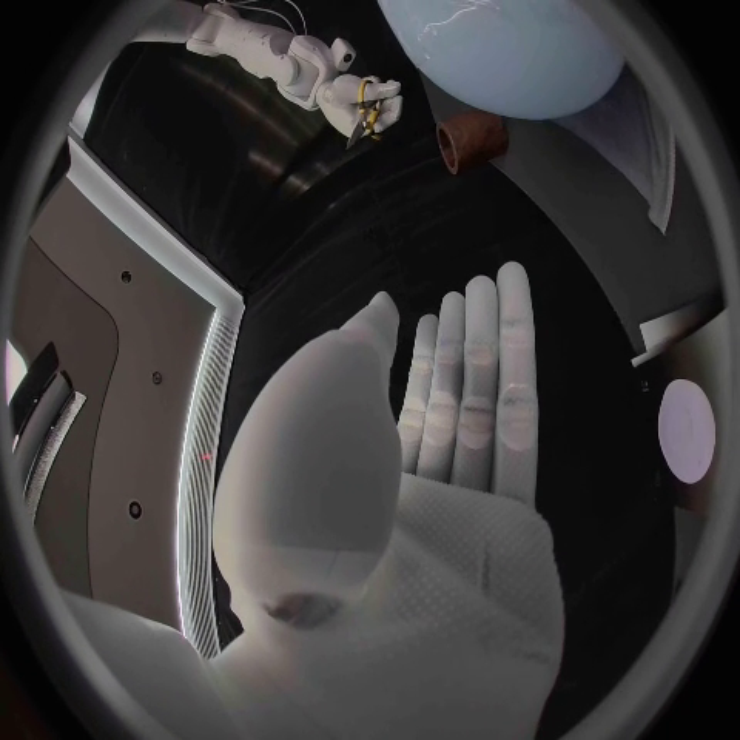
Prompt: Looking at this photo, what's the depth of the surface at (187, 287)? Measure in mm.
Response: 1095 mm

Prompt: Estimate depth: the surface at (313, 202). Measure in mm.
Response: 1166 mm

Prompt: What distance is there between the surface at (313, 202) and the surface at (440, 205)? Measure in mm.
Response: 820 mm

